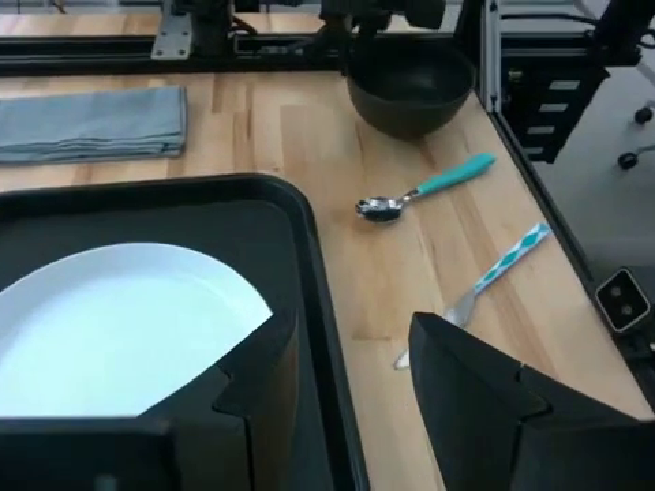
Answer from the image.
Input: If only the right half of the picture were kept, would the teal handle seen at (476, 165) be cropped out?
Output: No
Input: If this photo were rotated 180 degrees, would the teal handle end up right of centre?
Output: No
